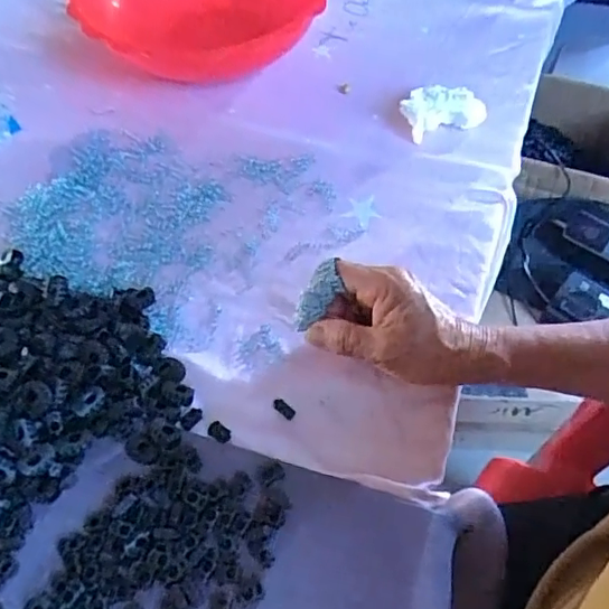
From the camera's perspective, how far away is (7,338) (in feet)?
1.410

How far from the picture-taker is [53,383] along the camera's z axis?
16.34 inches

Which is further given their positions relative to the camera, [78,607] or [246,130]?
[246,130]

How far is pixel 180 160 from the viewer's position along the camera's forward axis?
0.559 metres

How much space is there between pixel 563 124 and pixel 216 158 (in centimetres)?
72.2

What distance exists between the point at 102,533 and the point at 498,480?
36.0 centimetres

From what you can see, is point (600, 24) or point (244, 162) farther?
point (600, 24)

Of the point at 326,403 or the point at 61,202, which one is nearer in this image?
the point at 326,403

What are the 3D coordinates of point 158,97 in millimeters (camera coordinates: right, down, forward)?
(-139, -200, 604)

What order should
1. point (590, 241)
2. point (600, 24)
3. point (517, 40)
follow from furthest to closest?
point (600, 24), point (590, 241), point (517, 40)

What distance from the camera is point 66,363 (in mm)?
427

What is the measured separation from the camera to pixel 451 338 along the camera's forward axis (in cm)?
38.0

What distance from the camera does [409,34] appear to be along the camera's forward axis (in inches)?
24.99

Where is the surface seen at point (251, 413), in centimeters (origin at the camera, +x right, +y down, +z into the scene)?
(-3.4, 7.2, 42.2)

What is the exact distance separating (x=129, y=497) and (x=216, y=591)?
77mm

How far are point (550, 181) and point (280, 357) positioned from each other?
66.4 centimetres

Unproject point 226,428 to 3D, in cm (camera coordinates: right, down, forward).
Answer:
(-5.0, 8.0, 41.7)

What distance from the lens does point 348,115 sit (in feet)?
1.902

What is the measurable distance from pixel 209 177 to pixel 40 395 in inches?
9.09

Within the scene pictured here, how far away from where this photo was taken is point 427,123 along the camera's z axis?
0.541 metres

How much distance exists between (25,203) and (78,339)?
0.166 metres

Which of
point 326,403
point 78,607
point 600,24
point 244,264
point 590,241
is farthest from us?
point 600,24

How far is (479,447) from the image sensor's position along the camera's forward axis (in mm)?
913
